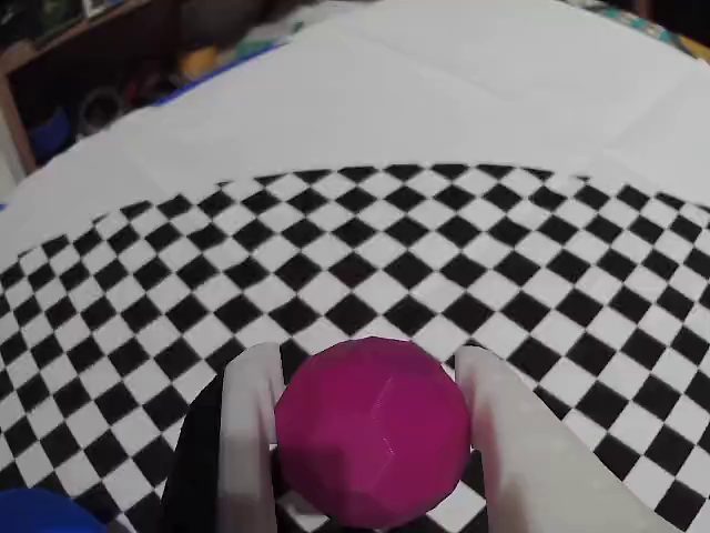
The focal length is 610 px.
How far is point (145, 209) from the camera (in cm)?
36.4
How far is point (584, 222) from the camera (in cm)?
34.3
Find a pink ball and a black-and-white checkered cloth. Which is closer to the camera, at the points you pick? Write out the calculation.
Pink ball: pixel (373, 422), depth ~ 9.2 cm
Black-and-white checkered cloth: pixel (575, 277), depth ~ 31.3 cm
Comparison: 9.2 < 31.3
Answer: pink ball
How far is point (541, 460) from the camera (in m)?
0.081
